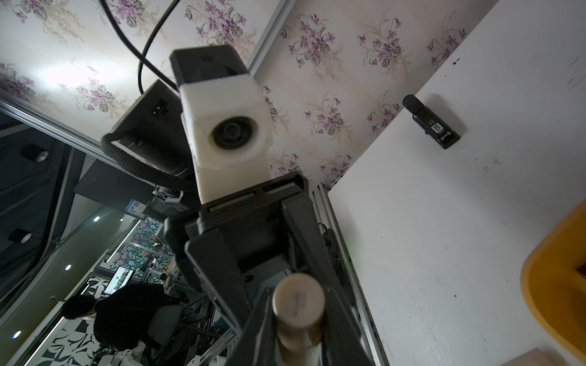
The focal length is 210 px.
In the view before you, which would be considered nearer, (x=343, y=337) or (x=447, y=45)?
(x=343, y=337)

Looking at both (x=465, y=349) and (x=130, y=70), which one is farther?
(x=130, y=70)

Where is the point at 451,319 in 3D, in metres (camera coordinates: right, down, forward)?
(0.208, 0.171, 0.272)

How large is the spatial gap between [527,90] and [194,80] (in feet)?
1.609

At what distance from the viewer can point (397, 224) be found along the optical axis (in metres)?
0.405

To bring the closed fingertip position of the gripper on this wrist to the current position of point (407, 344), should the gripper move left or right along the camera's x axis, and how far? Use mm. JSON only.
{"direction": "right", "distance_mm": 164}

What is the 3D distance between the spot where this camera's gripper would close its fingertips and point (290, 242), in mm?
40

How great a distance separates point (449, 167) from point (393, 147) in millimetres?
156

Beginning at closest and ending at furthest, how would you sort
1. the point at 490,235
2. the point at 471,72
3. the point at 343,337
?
the point at 343,337 → the point at 490,235 → the point at 471,72

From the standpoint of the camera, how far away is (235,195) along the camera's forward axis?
130 mm

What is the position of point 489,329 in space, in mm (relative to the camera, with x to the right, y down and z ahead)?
(228, 162, 240)

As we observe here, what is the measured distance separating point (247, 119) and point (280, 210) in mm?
60

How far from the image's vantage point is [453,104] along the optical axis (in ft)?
1.412

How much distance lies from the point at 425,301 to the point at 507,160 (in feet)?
0.759

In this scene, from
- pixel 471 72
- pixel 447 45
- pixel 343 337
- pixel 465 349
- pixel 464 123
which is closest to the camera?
pixel 343 337

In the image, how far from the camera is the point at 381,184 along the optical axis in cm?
49.2

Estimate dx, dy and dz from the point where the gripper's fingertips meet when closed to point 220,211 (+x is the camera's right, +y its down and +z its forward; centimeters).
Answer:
(-4.5, -3.4, 2.7)

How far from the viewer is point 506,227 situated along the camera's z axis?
271mm

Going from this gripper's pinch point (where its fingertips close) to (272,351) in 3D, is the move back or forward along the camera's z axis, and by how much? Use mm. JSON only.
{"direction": "back", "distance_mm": 28}

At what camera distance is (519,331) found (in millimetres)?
221

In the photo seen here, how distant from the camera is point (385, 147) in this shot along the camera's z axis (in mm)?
544

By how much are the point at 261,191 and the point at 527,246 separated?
0.329 meters

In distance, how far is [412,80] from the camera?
23.69 inches

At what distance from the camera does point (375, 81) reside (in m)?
0.595

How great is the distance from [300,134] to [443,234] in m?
0.446

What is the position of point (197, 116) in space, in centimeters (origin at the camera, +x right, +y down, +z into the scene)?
(-3.9, -2.4, 8.3)

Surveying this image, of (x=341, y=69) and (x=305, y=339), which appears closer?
(x=305, y=339)
